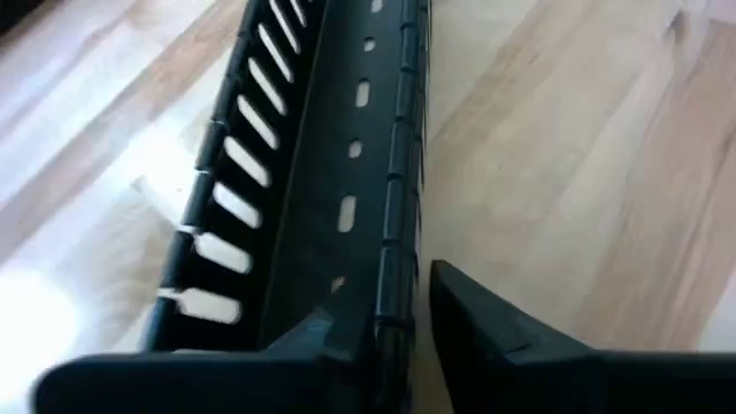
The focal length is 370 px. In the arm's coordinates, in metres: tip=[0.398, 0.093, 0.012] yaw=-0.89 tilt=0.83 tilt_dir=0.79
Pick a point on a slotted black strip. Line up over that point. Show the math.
Slotted black strip: pixel (335, 173)
Spot straight below the gripper: (405, 275)
Offset right in the picture ≈ -0.024 m
Offset up in the picture ≈ 0.043 m
Picture right, in the arm's axes = (cos(yaw), sin(yaw)) = (cos(-0.89), sin(-0.89)) = (0.629, -0.777)
Picture up, in the arm's axes = (-sin(yaw), cos(yaw)) = (0.777, 0.629)
Move = offset right × picture right + offset up × picture up = -0.024 × (0.629, -0.777) + 0.043 × (0.777, 0.629) = (0.018, 0.046) m
New position = tip + move = (0.398, 0.093) + (0.018, 0.046) = (0.416, 0.139) m
Length of the move = √(0.018² + 0.046²) = 0.049 m
Lined up already (within 0.02 m)? 0.049 ≥ 0.02, so no
